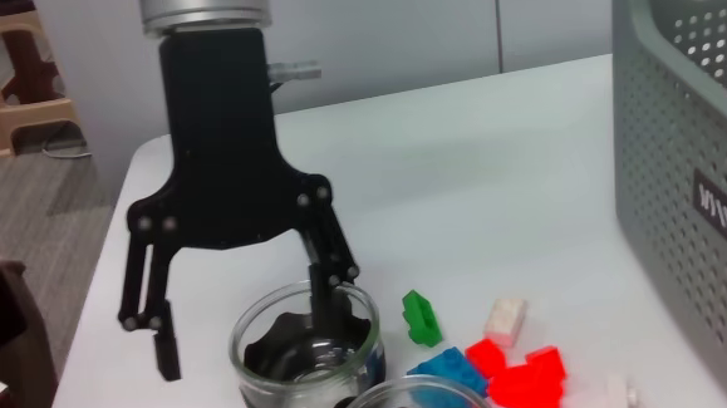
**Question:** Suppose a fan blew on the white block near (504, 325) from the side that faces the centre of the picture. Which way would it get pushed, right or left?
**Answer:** right

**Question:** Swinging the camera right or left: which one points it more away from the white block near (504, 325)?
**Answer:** left

